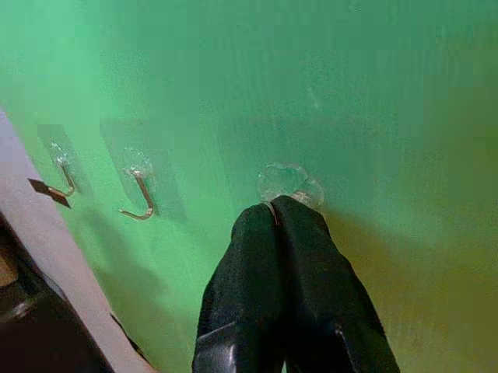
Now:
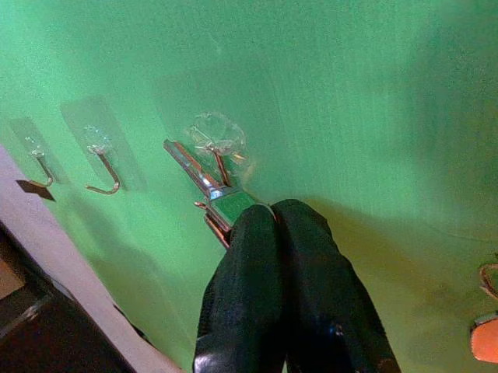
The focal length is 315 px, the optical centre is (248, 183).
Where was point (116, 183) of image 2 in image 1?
[149, 209]
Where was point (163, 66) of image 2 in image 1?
[239, 107]
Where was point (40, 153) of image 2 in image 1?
[65, 162]
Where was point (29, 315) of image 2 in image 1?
[18, 313]
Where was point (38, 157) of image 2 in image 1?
[63, 165]
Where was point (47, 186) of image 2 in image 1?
[67, 195]
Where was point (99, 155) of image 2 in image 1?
[136, 177]
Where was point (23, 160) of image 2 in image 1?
[45, 165]
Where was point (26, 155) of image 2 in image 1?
[50, 161]
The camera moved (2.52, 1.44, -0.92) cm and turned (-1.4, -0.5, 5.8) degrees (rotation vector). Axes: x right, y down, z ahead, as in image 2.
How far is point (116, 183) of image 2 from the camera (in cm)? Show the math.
Same point in image 1: (149, 209)
Lens distortion: small
Without the rotation = (149, 209) rotated by (1.4, 0.5, -5.8) degrees = (155, 211)
Shift in x = 155 - 116 = 39 px
Pixels from centre = 155 - 248 = -93 px
Depth = (focal length × move right - pixels from centre × move ahead) / shift = (315 × 2.52 - (-93) × (-0.92)) / 39 = (793.8 - 85.56) / 39 = 708.24 / 39 = 18.2 cm
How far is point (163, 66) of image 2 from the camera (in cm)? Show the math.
Same point in image 1: (239, 107)
Lens distortion: small
Without the rotation = (239, 107) rotated by (1.4, 0.5, -5.8) degrees = (234, 100)
Shift in x = 234 - 163 = 71 px
Pixels from centre = 234 - 248 = -14 px
Depth = (focal length × move right - pixels from centre × move ahead) / shift = (315 × 2.52 - (-14) × (-0.92)) / 71 = (793.8 - 12.88) / 71 = 780.92 / 71 = 11.0 cm
